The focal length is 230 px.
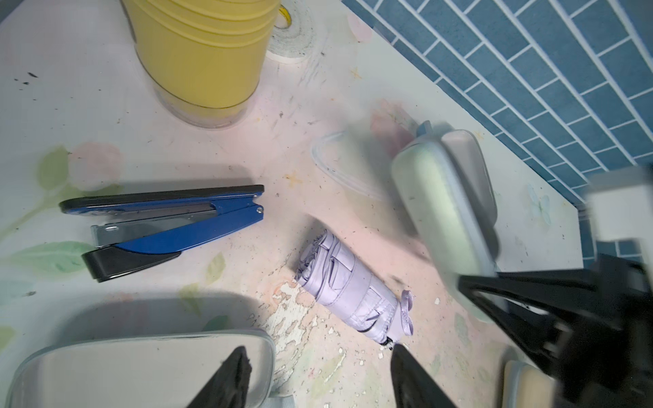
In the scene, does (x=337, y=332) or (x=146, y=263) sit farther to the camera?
(x=337, y=332)

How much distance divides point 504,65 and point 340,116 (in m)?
0.349

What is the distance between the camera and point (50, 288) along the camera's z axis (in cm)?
18.2

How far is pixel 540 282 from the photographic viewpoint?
164mm

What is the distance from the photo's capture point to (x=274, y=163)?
28.5 cm

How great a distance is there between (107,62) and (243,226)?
205mm

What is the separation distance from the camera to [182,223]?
22.6 centimetres

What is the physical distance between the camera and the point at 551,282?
160 millimetres

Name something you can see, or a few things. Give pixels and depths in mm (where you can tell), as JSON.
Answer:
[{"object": "dark blue stapler", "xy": [170, 225]}, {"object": "lilac umbrella", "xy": [353, 292], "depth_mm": 252}]

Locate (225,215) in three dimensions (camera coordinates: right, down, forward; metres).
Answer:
(-0.093, -0.003, 0.227)

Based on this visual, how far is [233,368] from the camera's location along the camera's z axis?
0.079 m

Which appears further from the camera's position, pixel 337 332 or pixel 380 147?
pixel 380 147

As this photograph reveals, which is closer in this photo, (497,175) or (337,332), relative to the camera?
(337,332)

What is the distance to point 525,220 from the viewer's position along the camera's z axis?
1.747ft

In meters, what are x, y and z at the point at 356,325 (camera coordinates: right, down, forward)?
(0.042, 0.113, 0.259)

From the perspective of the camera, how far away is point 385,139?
0.380 m

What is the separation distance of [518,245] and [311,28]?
0.575 m
